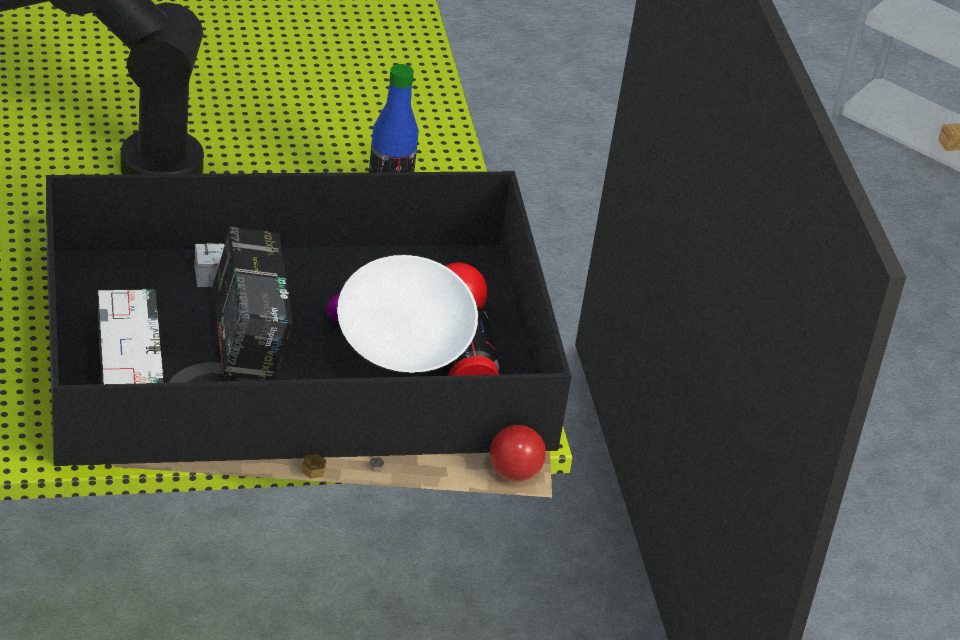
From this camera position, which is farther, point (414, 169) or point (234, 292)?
point (414, 169)

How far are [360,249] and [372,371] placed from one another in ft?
0.788

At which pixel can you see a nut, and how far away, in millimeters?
[314, 462], 2810 millimeters

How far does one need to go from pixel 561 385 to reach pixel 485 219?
15.69 inches

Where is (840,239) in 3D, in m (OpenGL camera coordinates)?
(0.441, 0.098, -2.915)

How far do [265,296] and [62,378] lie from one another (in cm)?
26.8

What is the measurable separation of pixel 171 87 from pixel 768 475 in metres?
0.947

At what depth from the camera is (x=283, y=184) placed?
3047 mm

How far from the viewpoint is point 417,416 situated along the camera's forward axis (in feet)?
9.205

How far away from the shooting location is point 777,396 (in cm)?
316.6

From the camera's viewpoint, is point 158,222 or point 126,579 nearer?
point 158,222

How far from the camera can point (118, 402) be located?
8.916ft

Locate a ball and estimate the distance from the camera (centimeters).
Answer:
(517, 453), 278.6 centimeters

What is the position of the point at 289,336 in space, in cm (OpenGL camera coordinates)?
(-23.8, -2.1, -298.1)

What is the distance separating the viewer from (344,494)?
3887 millimetres

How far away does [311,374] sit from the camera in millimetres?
2932

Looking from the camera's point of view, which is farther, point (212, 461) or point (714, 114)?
point (714, 114)

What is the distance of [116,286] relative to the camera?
9.903 ft

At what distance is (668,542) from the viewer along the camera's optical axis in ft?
12.131
